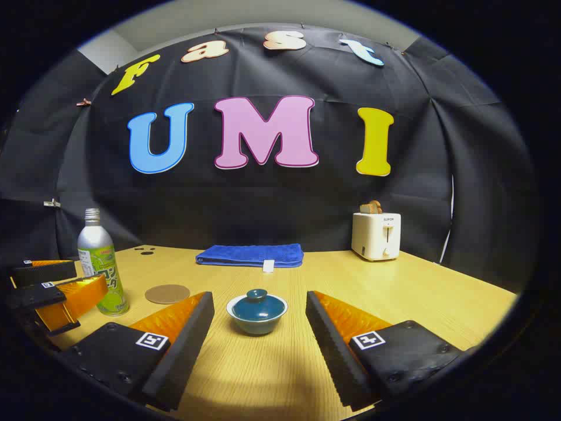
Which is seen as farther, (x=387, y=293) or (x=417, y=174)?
(x=417, y=174)

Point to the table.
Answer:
(411, 292)

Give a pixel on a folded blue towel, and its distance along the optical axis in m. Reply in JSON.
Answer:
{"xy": [252, 255], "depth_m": 0.596}

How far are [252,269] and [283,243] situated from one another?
0.769 ft

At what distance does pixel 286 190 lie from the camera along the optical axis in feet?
2.224

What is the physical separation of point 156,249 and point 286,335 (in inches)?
28.50

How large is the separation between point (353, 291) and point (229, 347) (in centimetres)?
27.6

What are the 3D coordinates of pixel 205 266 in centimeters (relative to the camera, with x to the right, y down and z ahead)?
(-22.9, 19.8, 52.3)

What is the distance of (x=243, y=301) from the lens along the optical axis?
218 mm

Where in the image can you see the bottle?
[100,263]

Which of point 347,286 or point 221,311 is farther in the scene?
point 347,286

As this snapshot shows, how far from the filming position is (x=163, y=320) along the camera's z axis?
8.1 cm

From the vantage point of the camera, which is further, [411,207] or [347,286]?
[411,207]

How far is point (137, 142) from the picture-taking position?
0.573 meters

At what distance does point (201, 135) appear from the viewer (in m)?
0.613

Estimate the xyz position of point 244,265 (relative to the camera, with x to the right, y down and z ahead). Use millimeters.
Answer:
(-108, 191, 544)

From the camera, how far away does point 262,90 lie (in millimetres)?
579

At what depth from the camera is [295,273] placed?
48.0cm

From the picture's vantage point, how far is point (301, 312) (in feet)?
0.895

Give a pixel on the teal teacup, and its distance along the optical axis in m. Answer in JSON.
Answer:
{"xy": [257, 313], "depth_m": 0.198}

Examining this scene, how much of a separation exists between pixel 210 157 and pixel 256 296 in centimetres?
59.7

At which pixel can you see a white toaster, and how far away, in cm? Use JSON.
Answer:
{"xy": [376, 235], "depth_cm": 51.4}
